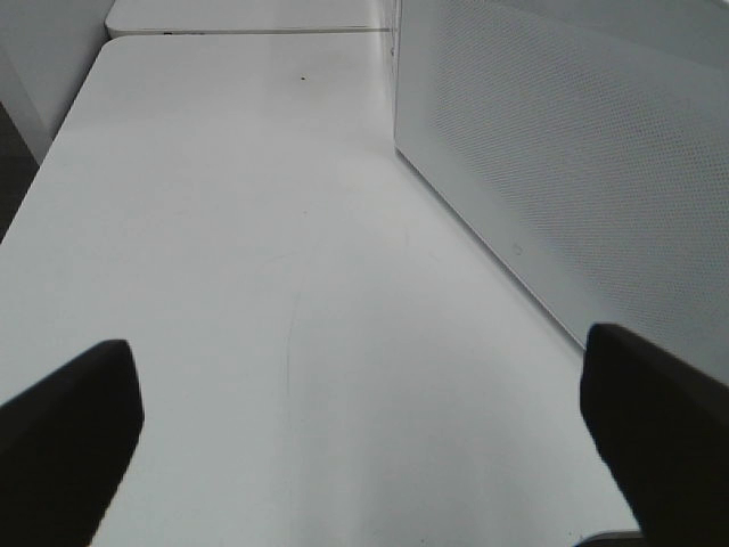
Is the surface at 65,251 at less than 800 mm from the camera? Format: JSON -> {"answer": true}
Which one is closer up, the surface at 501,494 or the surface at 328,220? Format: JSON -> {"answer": "surface at 501,494"}
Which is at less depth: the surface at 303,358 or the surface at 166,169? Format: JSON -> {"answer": "surface at 303,358"}
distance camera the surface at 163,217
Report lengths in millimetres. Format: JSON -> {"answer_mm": 494}
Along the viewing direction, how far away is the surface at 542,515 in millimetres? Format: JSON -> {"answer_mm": 331}
